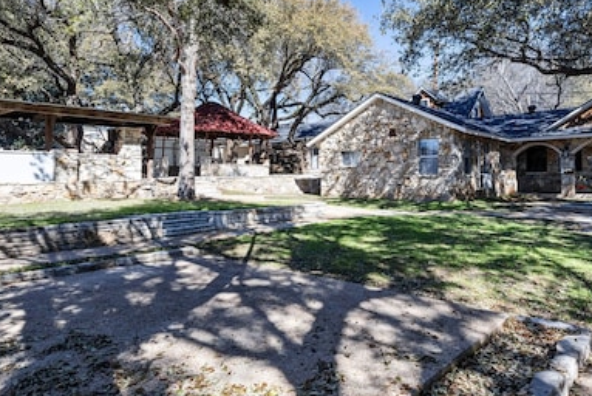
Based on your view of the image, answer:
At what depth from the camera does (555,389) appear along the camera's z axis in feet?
9.01

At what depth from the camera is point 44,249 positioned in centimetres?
795

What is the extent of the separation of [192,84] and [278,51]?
1327 cm

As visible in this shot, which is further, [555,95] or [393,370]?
[555,95]

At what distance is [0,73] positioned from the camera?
1958 cm

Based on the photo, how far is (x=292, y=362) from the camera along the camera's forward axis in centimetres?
344

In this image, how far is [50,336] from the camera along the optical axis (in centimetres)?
418

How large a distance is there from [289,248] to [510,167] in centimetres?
1686

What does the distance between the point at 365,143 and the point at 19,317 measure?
1696 cm

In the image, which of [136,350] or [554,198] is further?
[554,198]

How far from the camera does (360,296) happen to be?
5.11 m

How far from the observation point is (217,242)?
29.2ft

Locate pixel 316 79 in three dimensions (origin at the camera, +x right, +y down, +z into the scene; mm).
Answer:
(1546, -8392, 30227)

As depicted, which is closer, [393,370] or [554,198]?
[393,370]

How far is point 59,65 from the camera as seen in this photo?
22.3 m

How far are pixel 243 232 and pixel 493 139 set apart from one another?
47.6 ft

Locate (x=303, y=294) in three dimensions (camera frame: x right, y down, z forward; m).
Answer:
(0.12, 1.15, 5.24)

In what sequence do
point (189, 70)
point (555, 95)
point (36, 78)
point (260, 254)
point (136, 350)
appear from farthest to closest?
point (555, 95)
point (36, 78)
point (189, 70)
point (260, 254)
point (136, 350)

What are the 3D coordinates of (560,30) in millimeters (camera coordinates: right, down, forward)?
(5644, -3577, 8510)

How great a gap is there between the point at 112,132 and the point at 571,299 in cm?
2386

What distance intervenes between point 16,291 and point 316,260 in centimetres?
396

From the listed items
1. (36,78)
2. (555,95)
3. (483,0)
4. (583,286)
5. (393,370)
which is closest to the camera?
(393,370)

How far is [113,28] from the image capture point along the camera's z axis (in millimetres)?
20296
